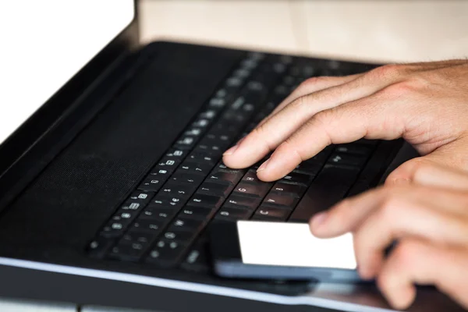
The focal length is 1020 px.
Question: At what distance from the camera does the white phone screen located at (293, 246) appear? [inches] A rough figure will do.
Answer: 20 inches

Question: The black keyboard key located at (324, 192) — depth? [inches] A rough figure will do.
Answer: 23 inches

